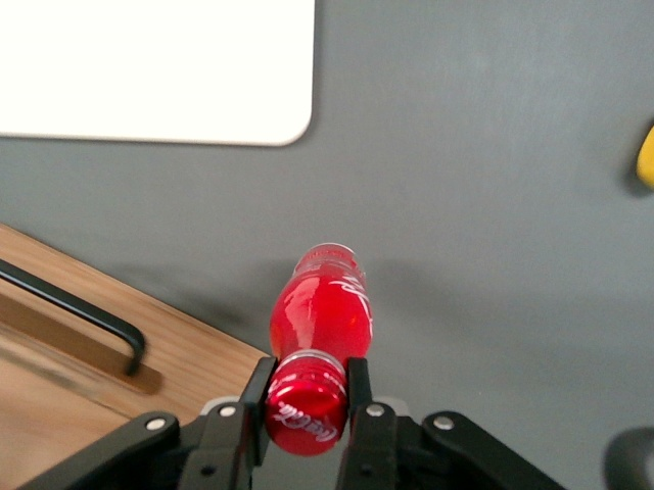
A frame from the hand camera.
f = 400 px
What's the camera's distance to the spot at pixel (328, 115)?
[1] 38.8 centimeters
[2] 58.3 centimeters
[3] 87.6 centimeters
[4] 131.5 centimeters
[1] 38.8 centimeters
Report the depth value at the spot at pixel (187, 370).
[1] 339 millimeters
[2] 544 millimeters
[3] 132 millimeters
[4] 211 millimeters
[1] 339 millimeters
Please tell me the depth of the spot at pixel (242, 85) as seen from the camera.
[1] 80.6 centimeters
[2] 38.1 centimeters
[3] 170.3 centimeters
[2] 38.1 centimeters
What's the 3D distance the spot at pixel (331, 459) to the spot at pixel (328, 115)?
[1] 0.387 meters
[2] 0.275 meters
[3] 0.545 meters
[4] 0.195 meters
[1] 0.387 meters
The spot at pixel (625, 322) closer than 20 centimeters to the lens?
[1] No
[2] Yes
[1] No
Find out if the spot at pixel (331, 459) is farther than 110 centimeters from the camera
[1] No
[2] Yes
[1] No
